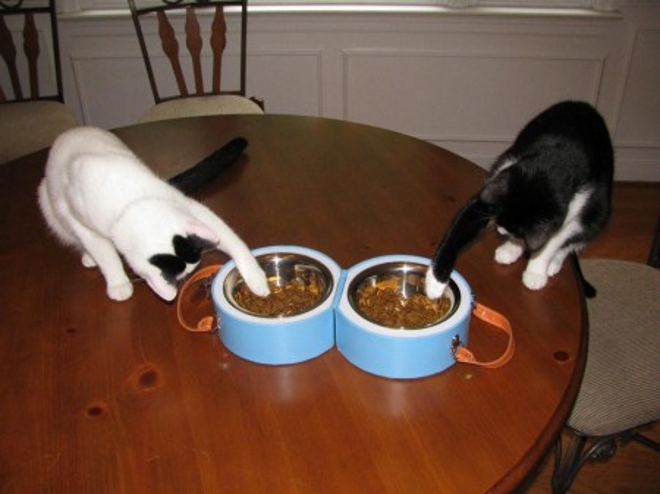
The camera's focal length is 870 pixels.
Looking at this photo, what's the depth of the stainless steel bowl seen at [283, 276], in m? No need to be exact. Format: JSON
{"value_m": 1.3}
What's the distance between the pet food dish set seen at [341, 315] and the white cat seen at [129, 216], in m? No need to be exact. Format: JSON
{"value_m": 0.3}
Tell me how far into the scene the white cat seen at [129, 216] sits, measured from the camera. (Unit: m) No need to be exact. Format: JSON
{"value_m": 1.2}
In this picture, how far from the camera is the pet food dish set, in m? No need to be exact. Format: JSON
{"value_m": 1.1}
